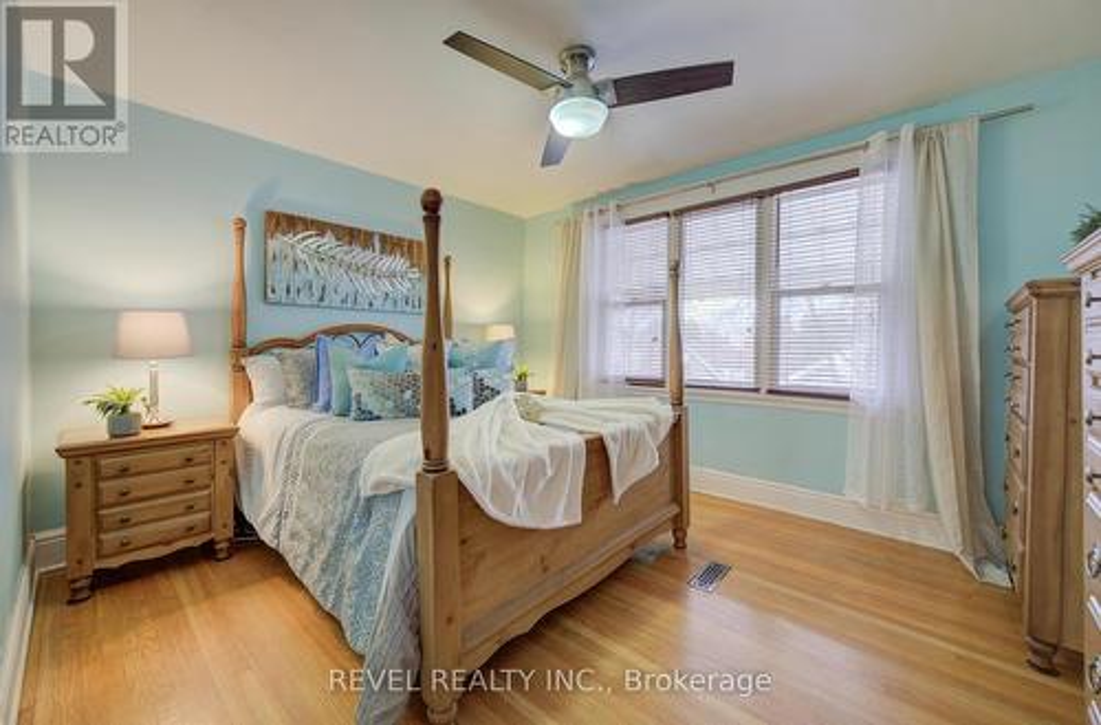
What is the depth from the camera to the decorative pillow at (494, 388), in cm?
276.0
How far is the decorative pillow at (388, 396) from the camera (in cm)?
239.6
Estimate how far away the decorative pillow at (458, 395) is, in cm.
261.1
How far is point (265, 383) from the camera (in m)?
2.684
